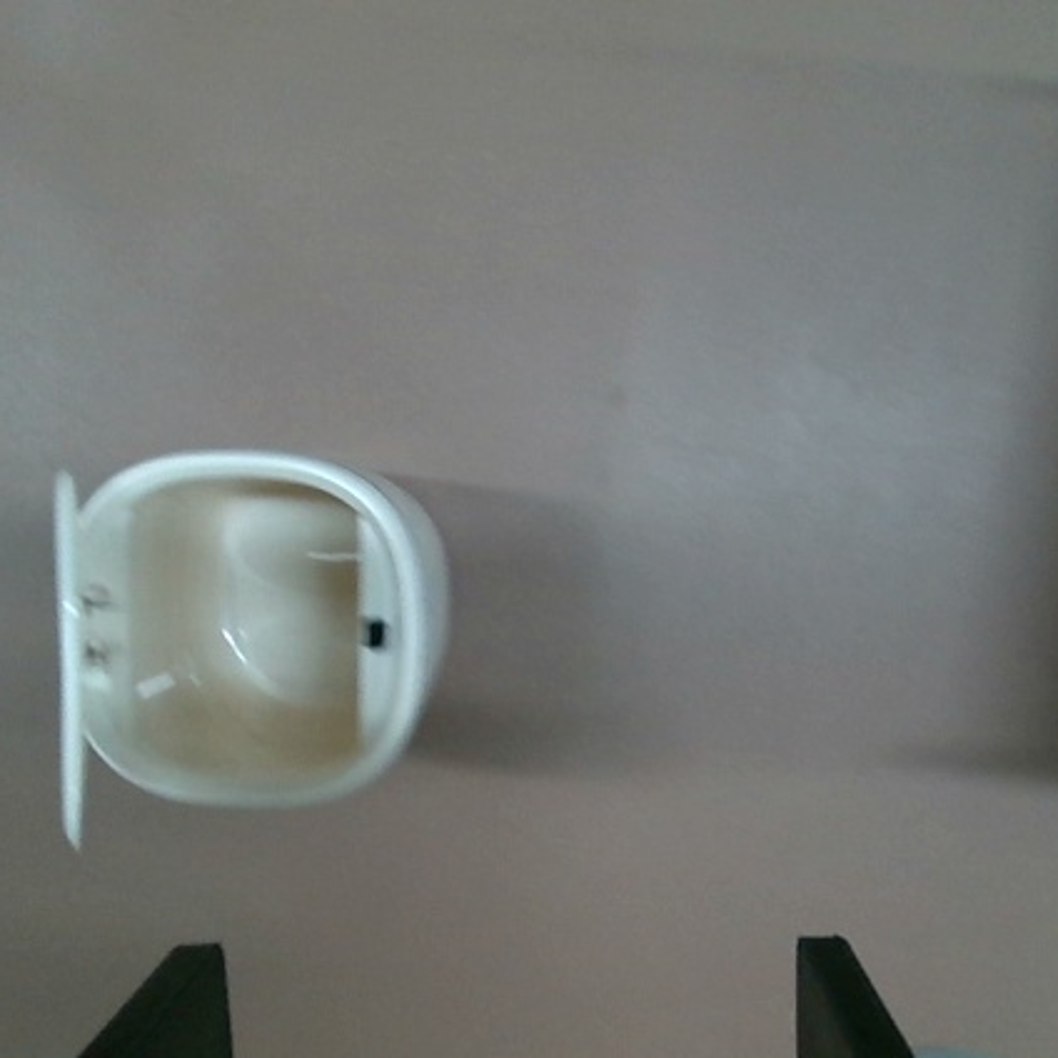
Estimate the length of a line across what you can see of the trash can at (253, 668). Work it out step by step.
True span ≈ 13.2 cm
Edge pixels: (248, 453), (257, 808)
Apparent span = sqrt((257 - 248)^2 + (808 - 453)^2) = 355 px
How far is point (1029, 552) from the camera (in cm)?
47.7
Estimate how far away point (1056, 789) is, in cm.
49.6
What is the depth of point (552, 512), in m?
0.473
